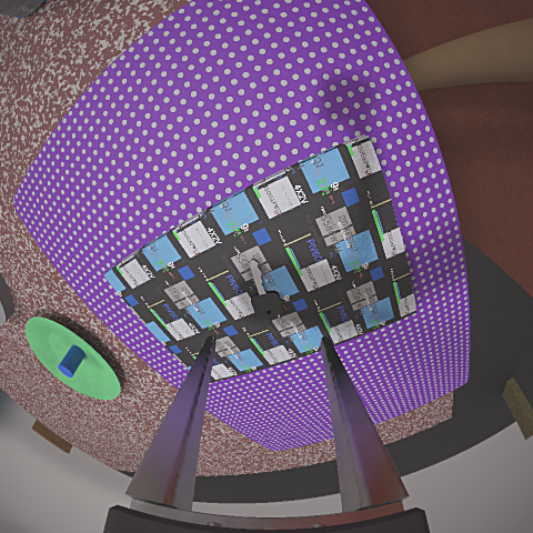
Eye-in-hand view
Determine how far the end effector tips are from the key.
(1) 9.9 cm
(2) 1.4 cm
(3) 5.2 cm
(4) 2.7 cm
-> (3) 5.2 cm
What planar nudge makes the fingers point straight at the plate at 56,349?
(1) 31.4 cm to the left and 12.7 cm up
(2) 31.4 cm to the right and 12.7 cm down
(3) 31.4 cm to the right and 12.7 cm up
(4) 31.4 cm to the left and 12.7 cm down
-> (4) 31.4 cm to the left and 12.7 cm down
The book is on the left or the right of the end effector?
(1) left
(2) right
-> (2) right
Which direction and how far sideways to align the fingertips with the cylinder at 71,361?
(1) 25.1 cm to the right
(2) 25.1 cm to the left
-> (2) 25.1 cm to the left
Gripper-to-spot at pixel 264,272 alignment offset, please. In cm, please.
-> 0.3 cm to the left and 1.7 cm up.
Does the spot at pixel 30,187 sit on the left-hand side of the gripper in this picture?
(1) Yes
(2) No
-> (1) Yes
gap between jaw tips and the spot at pixel 130,268?
(1) 18.4 cm
(2) 13.1 cm
-> (2) 13.1 cm
How much approach distance remains between the fingertips and the cylinder at 71,361?
(1) 4.5 cm
(2) 1.3 cm
(3) 2.0 cm
(4) 3.0 cm
-> (1) 4.5 cm
